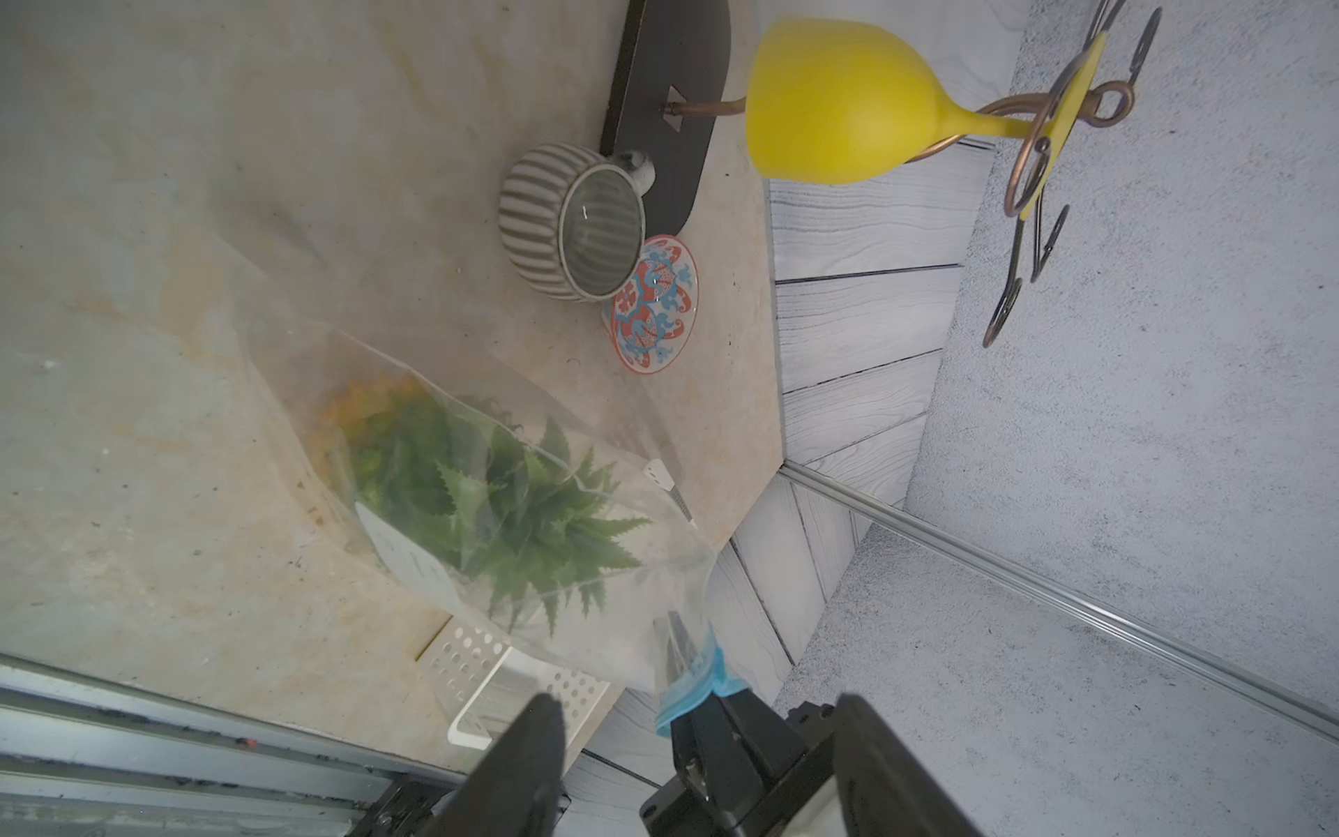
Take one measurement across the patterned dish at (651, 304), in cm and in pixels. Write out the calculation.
True span ≈ 12.3 cm
Edges: (622, 362), (690, 254)
Span in pixels = √((690 − 622)² + (362 − 254)²) = 128 px
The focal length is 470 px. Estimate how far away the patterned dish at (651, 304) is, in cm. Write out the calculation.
Distance from the camera = focal length × true span / span in pixels = 470 × 12.3 / 128 = 45.2 cm
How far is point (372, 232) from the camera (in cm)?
29.3
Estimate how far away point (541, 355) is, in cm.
42.6
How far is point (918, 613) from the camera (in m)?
0.839
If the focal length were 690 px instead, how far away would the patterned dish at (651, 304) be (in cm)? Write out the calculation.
Distance from the camera = focal length × true span / span in pixels = 690 × 12.3 / 128 = 66.3 cm
